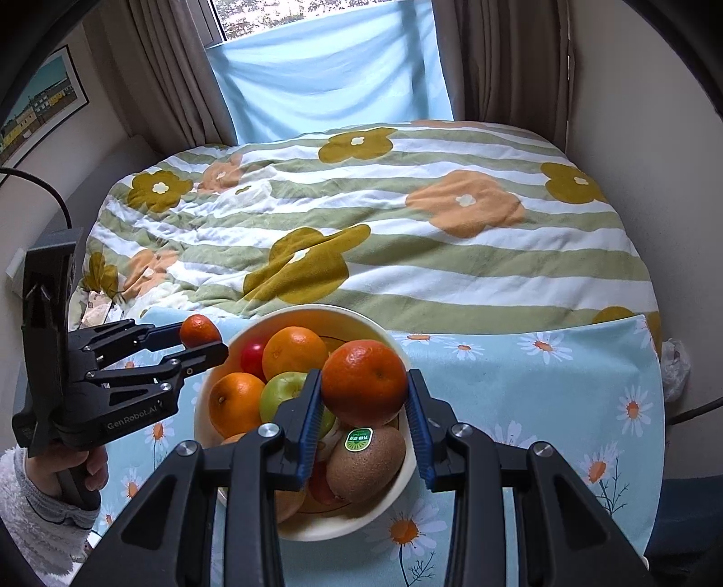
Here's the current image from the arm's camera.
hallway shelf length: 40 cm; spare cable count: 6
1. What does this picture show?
A gripper holds an orange fruit over a bowl of fruit on a table, while a person holds another gripper with a small reddish fruit, and a bed is in the background.
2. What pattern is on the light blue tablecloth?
It has a pattern of daisies with white petals and orange centers.
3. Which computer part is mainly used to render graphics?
The GPU (graphics card)
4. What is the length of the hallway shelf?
40 cm
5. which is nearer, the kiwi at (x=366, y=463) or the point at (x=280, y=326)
The kiwi at (x=366, y=463).
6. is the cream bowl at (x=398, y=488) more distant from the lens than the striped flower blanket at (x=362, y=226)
No.
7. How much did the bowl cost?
The photo can't show what the bowl cost.
